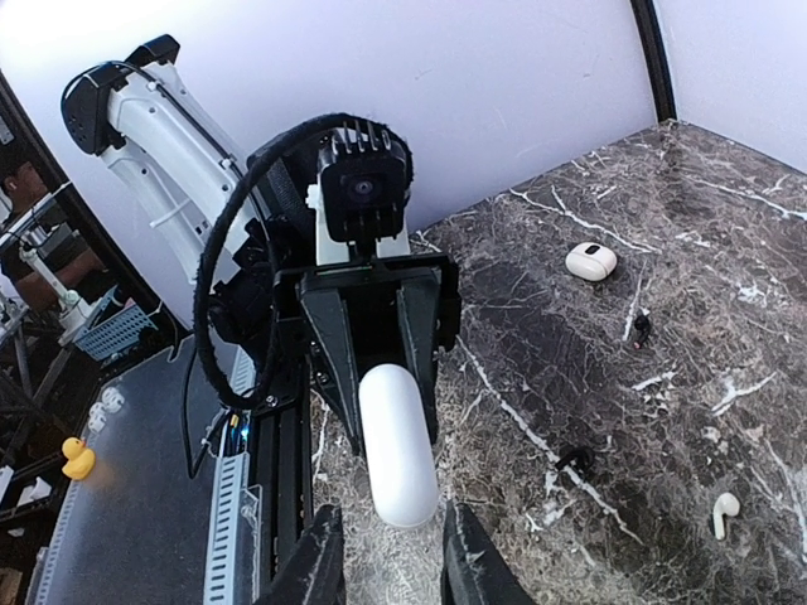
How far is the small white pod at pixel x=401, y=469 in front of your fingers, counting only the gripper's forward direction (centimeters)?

Approx. 4.0 cm.

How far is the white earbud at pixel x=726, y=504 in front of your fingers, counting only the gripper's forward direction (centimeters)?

Approx. 6.5 cm.

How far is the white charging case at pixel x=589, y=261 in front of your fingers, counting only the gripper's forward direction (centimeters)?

Approx. 33.0 cm.

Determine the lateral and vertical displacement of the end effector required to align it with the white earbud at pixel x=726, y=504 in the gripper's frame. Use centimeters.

The sideways and vertical offset from the gripper's axis to the white earbud at pixel x=726, y=504 is 21.9 cm to the right and 11.9 cm down.

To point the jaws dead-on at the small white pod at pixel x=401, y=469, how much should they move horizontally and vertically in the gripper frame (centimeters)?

The alignment correction needed for the small white pod at pixel x=401, y=469 in gripper coordinates is 0.3 cm to the right and 2.4 cm down.

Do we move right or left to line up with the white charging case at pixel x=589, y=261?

Going by the photo, right.

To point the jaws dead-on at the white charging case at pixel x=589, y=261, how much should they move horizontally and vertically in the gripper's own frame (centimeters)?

It's 20.3 cm to the right and 5.2 cm down in the gripper's frame.

